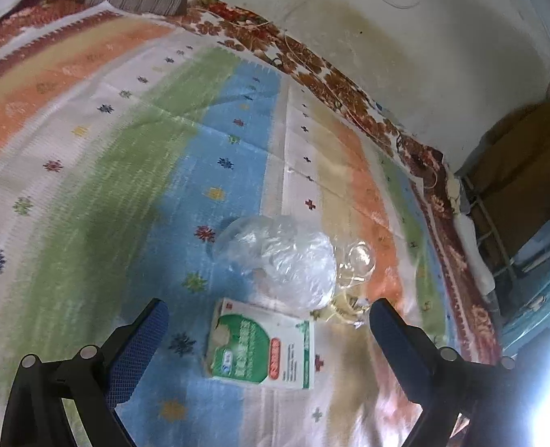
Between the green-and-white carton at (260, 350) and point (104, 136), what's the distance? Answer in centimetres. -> 29
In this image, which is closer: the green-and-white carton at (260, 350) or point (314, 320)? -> green-and-white carton at (260, 350)
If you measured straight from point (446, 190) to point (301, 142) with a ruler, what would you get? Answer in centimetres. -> 94
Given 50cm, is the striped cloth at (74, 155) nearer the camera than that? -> Yes
